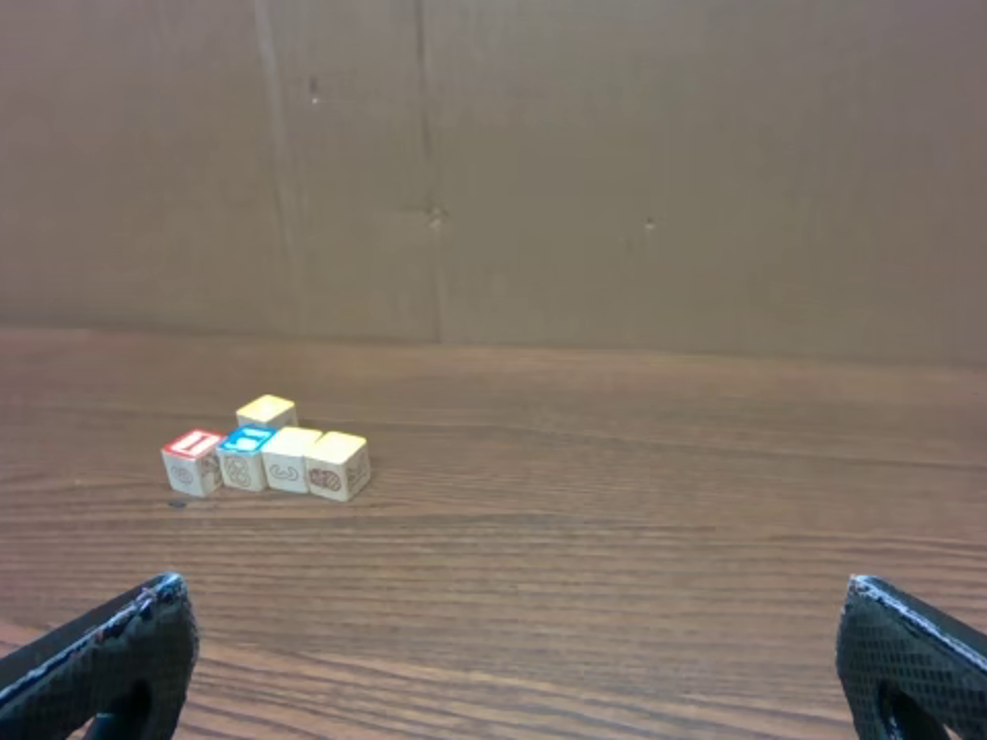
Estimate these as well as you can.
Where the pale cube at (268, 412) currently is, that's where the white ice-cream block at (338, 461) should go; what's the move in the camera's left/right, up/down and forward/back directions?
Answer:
6.5 cm left; 2.7 cm up; 5.7 cm forward
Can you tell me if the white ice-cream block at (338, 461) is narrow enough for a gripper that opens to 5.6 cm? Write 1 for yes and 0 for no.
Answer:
1
